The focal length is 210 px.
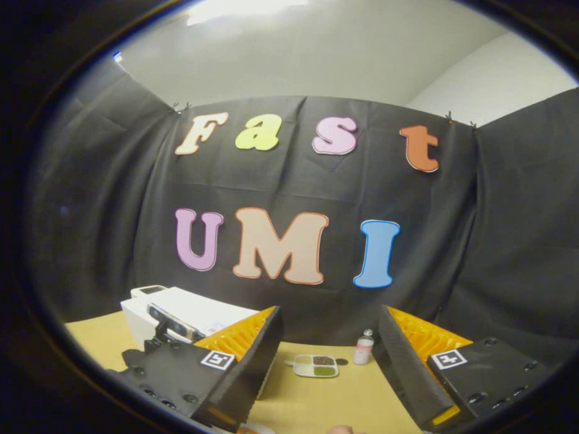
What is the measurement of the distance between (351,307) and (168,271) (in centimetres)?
89.6

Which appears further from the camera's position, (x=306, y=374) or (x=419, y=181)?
(x=419, y=181)

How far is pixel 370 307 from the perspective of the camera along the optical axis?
2.271ft

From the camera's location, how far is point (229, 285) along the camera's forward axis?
2.617 ft

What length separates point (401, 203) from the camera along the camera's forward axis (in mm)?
717

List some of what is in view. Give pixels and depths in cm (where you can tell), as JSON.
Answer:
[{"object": "small divided tray", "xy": [315, 366], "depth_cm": 52.7}, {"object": "bottle", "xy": [363, 347], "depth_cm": 54.2}, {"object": "microwave", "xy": [195, 310]}]

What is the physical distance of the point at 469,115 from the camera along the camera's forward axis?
2.393 feet

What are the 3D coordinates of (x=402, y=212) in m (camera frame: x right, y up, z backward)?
(0.448, 0.023, -0.712)

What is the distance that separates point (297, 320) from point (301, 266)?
0.266 meters

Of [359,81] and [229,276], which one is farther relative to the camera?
[359,81]

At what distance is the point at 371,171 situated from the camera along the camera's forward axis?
753mm

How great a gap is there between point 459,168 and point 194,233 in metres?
1.275

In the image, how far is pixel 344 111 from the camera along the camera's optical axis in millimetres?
826

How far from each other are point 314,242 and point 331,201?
7.51 inches

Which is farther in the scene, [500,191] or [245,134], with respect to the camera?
[245,134]

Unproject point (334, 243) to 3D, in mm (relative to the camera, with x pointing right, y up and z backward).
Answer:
(171, -117, -745)

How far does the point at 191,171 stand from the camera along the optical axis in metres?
0.918

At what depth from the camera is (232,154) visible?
0.882 meters
